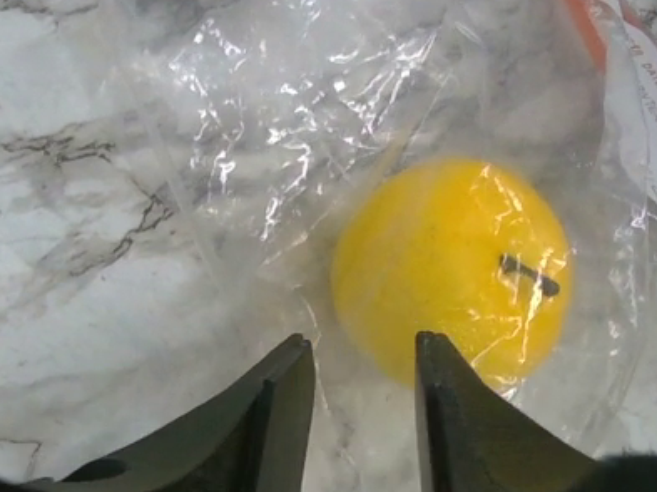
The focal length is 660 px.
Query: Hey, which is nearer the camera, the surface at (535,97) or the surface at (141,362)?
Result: The surface at (141,362).
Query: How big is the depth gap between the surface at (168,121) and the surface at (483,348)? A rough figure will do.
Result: 4 centimetres.
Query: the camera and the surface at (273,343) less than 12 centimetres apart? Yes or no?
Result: No.
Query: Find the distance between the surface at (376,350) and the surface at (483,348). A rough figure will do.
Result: 3 centimetres.
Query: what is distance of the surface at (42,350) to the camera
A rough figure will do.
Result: 20 centimetres.
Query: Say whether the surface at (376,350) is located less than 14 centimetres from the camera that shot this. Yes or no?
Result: No.
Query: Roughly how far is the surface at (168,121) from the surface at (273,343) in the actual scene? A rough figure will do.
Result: 9 centimetres.
